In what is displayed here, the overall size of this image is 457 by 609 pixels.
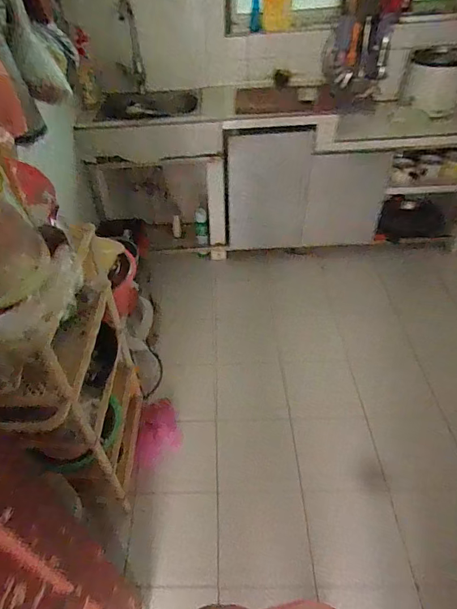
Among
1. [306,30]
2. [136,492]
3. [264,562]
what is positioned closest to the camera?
[264,562]

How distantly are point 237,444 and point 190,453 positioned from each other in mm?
178

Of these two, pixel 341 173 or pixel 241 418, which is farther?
pixel 341 173

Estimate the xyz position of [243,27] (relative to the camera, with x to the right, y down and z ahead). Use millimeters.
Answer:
(64, -1272, 2070)

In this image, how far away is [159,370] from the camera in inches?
68.86

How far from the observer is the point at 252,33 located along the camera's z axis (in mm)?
2093

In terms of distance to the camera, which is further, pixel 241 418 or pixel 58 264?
pixel 241 418

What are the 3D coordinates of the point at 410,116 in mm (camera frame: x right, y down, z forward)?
(801, -818, 1969)

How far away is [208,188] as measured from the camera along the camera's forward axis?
2.141 m

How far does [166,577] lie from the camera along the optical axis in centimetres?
121.9

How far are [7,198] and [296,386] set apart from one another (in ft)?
4.198

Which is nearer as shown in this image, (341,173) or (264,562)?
(264,562)

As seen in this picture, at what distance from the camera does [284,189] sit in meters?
2.093

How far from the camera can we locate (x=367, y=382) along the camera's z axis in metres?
1.723

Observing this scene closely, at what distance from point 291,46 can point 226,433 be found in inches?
71.73

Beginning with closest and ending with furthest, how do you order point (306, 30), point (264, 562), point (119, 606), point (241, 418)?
point (119, 606) → point (264, 562) → point (241, 418) → point (306, 30)

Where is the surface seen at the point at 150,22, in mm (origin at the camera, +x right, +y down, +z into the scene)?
(-358, -1252, 1981)

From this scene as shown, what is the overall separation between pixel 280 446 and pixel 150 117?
1.694m

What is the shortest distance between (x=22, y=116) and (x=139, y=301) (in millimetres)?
703

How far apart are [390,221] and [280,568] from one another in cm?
177.8

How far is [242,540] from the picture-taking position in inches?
49.98

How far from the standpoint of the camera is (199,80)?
2.157 meters

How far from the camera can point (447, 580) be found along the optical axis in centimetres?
120.4
